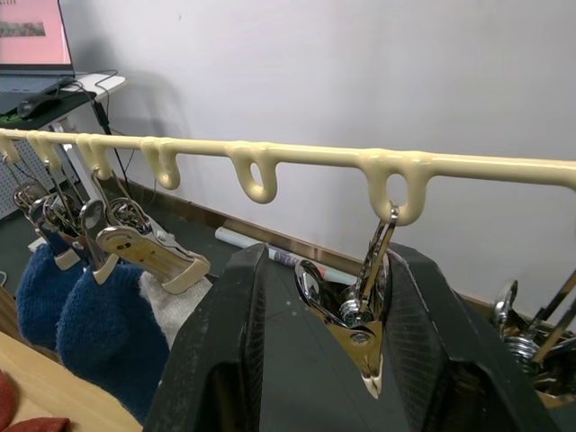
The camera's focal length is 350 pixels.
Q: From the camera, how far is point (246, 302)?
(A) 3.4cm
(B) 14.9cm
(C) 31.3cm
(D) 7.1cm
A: (D)
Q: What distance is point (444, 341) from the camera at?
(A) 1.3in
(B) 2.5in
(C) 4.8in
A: (B)
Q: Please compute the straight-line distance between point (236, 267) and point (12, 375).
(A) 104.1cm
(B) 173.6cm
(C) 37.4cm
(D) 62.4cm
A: (C)
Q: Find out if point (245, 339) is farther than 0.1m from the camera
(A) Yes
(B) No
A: (B)
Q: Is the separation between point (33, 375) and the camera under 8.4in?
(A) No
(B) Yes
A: (A)
